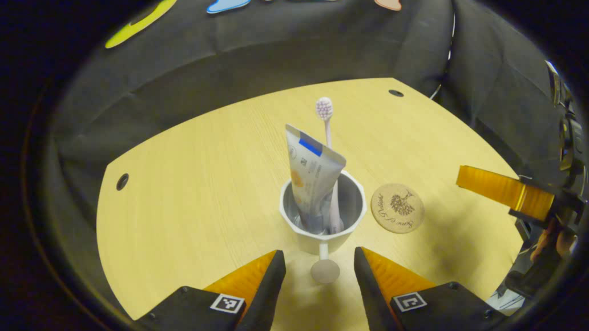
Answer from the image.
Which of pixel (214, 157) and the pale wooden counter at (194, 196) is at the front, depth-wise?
the pale wooden counter at (194, 196)
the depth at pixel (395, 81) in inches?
22.8 in
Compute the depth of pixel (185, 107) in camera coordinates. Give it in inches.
18.2 in
